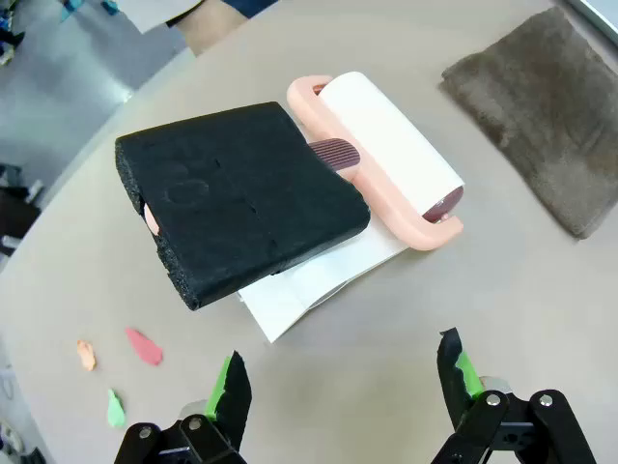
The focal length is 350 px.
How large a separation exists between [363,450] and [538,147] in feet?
0.849

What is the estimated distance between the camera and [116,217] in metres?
0.288

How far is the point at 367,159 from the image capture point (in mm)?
189

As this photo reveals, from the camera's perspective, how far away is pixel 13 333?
297 mm

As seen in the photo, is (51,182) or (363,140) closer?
(363,140)

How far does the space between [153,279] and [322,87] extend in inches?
7.83

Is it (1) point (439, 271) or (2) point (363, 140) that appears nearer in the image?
(2) point (363, 140)

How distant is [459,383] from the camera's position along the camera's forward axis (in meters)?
0.095

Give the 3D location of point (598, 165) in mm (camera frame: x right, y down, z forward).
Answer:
(228, -56, 205)

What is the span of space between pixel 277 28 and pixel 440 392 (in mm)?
338

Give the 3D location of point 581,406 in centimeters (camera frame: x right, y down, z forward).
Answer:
(21.2, 13.2, 18.9)

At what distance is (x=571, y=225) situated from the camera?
0.207 m

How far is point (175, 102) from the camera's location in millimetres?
297

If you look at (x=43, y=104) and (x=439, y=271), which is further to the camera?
(x=43, y=104)

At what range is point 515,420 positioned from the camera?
0.076 m

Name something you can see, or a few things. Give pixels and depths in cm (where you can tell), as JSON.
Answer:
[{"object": "black foam block", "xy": [241, 204], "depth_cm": 13.1}, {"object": "pink lint roller", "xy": [387, 144], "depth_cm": 19.3}, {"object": "white sheet", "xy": [309, 284]}]

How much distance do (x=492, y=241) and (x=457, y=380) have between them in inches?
6.34

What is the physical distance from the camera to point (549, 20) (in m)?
0.228
